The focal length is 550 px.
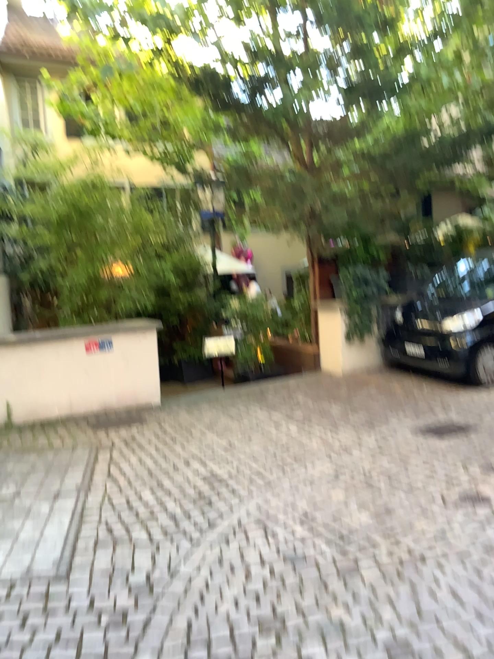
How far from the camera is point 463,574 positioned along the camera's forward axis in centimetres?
260

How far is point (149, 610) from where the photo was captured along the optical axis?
237cm

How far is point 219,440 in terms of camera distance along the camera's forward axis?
4578mm

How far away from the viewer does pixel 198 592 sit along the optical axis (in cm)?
250

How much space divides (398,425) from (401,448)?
1.88ft

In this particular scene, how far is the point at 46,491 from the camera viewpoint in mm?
3666

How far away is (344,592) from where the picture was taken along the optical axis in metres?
2.44

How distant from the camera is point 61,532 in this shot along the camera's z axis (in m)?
3.09

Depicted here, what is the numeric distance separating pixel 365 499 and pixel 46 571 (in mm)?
1856

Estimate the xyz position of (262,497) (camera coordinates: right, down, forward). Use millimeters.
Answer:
(105, 1109, 3494)

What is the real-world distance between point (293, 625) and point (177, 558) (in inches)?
32.6

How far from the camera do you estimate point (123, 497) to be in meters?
3.56

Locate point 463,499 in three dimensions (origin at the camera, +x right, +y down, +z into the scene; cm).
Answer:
(133, 109, 338)

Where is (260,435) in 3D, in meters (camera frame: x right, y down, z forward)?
(0.12, 0.96, 4.67)

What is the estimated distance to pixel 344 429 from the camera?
4.69 meters
